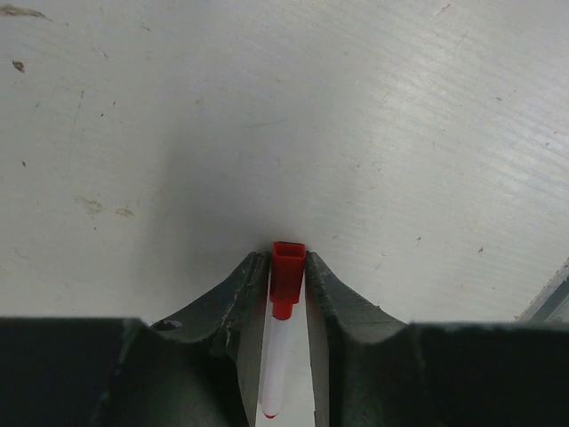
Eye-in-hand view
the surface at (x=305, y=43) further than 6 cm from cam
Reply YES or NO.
YES
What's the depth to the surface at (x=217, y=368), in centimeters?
5.2 cm
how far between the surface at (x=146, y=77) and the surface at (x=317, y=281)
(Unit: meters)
0.090 m
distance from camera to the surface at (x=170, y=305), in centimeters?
16.2 cm
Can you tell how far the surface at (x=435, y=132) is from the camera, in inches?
5.1 in
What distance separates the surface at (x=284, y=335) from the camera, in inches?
6.4 in
